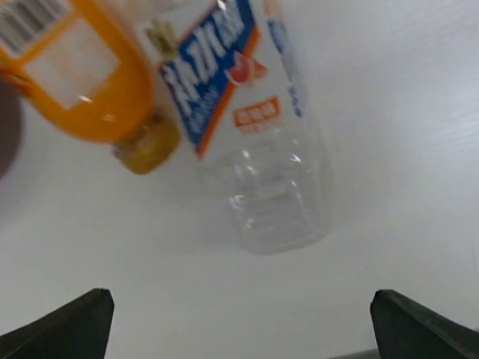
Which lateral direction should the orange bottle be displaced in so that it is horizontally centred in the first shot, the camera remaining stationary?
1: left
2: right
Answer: 2: right
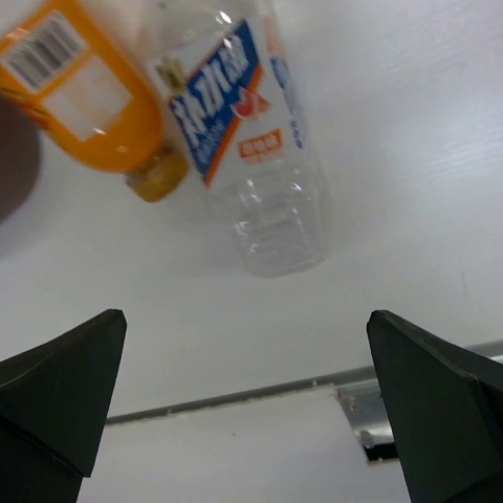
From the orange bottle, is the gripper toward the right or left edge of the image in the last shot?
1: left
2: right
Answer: 2: right
